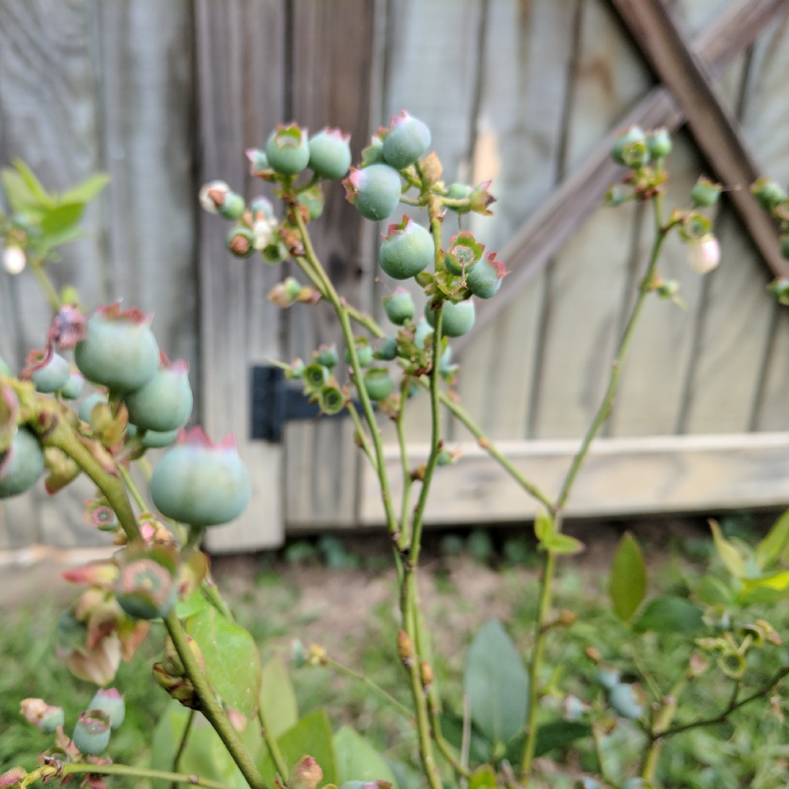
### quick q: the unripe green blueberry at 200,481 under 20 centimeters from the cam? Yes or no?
Yes.

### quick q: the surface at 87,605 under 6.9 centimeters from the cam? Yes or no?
No.

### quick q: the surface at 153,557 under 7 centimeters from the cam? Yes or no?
No.

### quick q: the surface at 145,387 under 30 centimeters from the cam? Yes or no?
Yes.

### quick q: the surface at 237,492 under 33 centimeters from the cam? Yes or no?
Yes.

